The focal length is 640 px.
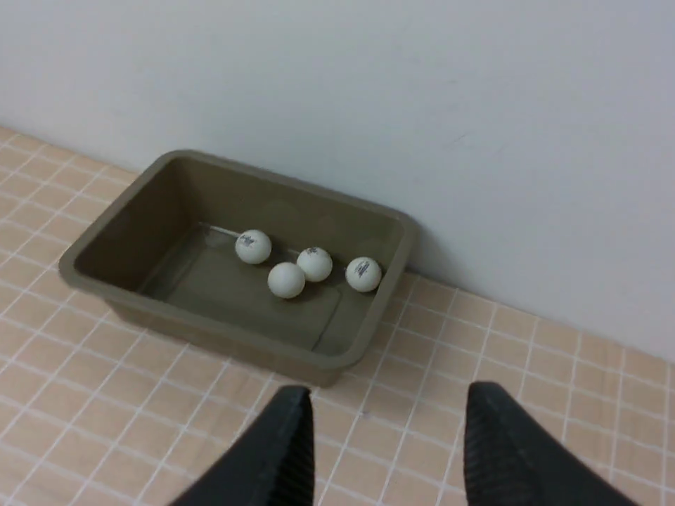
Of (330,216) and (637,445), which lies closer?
(637,445)

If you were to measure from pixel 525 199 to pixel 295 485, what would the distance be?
55.1 cm

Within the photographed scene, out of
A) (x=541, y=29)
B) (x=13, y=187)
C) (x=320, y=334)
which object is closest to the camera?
(x=541, y=29)

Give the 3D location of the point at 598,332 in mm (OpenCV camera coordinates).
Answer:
(287, 87, 688)

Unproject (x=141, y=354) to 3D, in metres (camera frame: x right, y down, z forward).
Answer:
(-0.197, 0.103, 0.654)

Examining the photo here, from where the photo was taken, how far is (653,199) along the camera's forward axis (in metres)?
0.545

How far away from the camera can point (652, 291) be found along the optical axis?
61.6cm

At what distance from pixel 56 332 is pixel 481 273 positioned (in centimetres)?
45.3

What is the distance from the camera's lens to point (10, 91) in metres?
0.848

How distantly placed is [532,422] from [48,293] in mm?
698

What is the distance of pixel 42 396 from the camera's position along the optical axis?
2.032 feet

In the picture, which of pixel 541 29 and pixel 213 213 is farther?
pixel 213 213

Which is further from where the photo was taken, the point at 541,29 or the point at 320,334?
the point at 320,334

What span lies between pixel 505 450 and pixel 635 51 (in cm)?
46.1

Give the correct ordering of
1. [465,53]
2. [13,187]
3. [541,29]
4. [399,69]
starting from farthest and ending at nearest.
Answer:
[13,187] > [399,69] > [465,53] > [541,29]

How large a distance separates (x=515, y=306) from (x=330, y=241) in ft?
0.735

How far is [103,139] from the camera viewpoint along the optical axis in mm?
835

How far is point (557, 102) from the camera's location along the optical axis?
52.2 centimetres

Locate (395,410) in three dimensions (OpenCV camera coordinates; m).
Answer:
(0.057, 0.154, 0.617)

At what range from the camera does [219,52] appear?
0.645 m

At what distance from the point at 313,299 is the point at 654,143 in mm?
373

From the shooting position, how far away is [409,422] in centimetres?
60.9

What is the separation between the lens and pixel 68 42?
733mm
